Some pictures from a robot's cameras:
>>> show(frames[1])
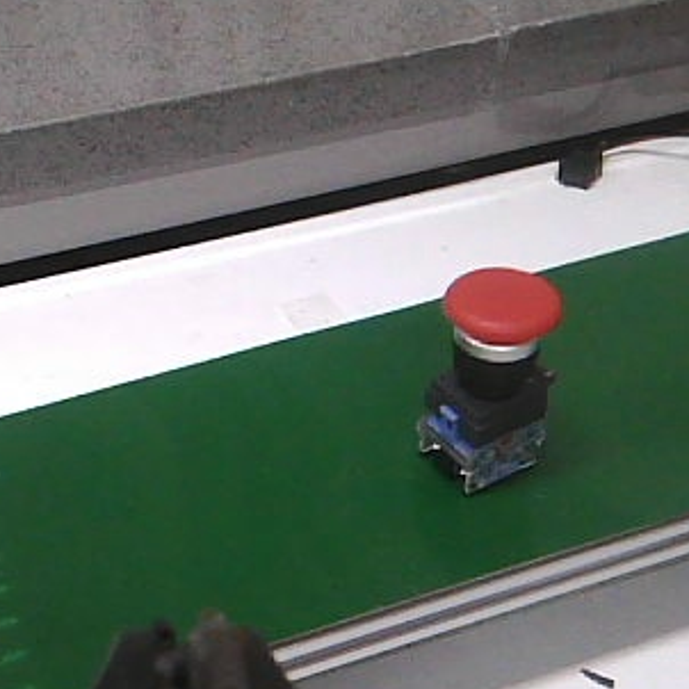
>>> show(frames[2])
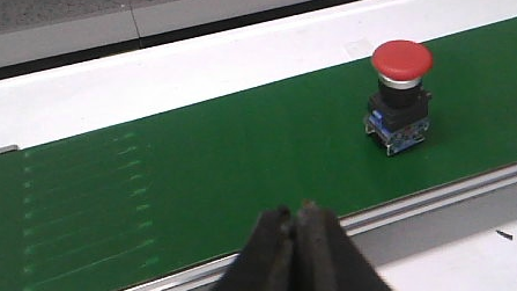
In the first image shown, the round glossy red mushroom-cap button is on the right.
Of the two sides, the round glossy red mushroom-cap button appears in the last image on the right.
